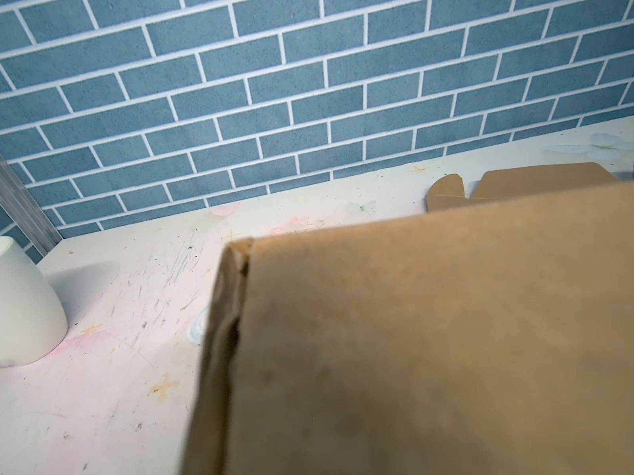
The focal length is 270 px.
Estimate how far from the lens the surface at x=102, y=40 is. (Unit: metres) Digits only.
0.368
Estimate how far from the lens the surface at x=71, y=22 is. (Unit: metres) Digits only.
0.352
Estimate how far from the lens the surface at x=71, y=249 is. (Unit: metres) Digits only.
0.409
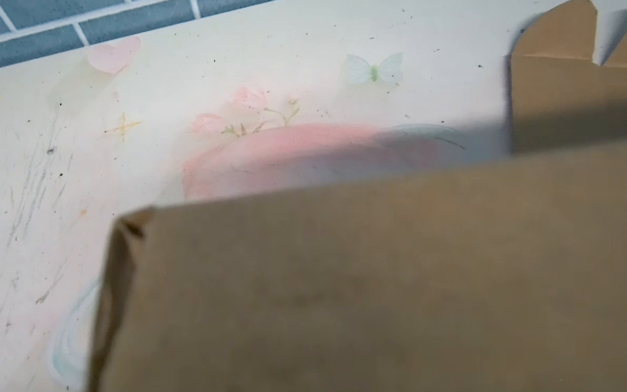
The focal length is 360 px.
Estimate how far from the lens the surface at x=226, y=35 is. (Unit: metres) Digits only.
0.320
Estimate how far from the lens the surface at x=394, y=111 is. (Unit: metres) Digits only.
0.266
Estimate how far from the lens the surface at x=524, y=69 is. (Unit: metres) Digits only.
0.281
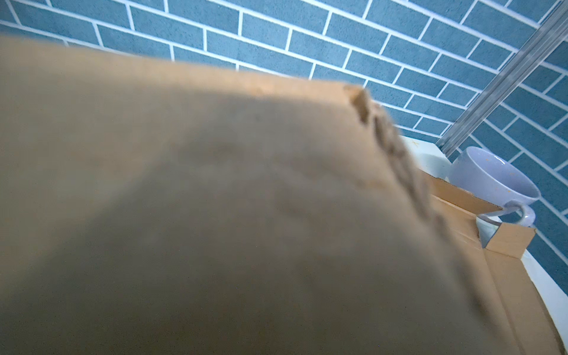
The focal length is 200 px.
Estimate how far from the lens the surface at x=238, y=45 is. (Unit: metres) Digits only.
0.392
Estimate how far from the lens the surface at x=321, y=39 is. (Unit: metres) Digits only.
0.391
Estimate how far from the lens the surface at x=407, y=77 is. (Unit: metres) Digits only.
0.451
